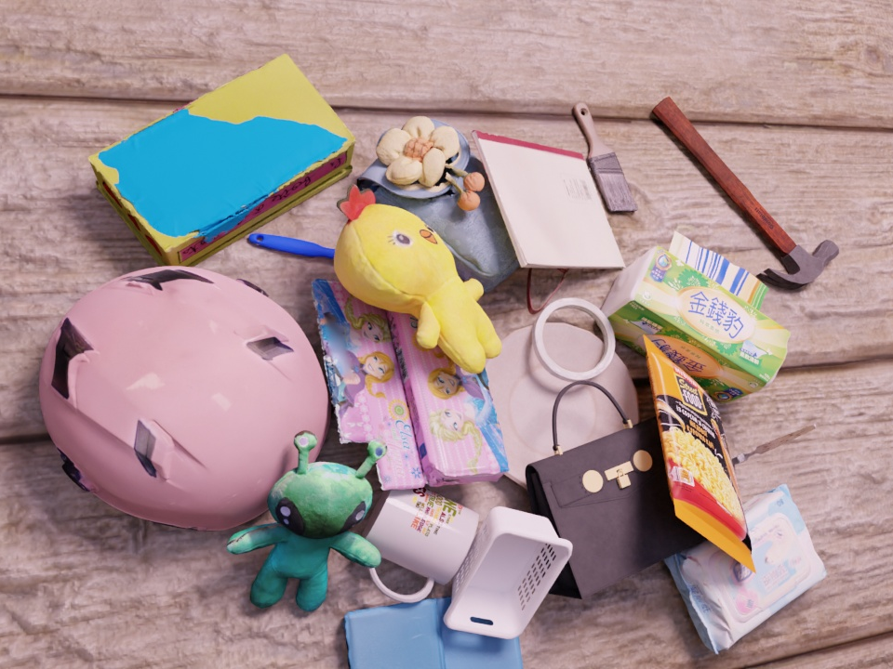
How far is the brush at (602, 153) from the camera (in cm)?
103.8
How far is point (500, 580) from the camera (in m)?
0.782
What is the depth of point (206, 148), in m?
0.802
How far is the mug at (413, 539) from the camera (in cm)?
81.1
